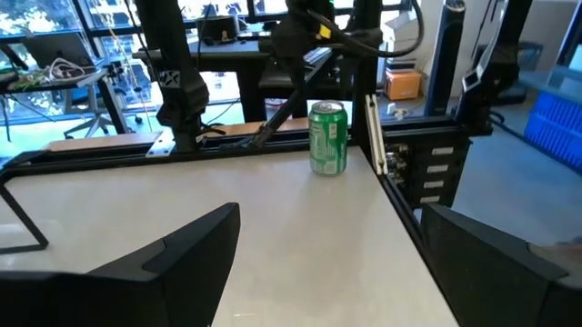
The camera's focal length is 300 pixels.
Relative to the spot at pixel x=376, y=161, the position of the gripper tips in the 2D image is lower.
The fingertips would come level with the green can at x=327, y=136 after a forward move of 14.4in.
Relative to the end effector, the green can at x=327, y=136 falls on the right.
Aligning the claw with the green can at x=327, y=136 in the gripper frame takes 1.7in right and 2.4in down.
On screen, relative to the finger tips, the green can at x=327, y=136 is higher.
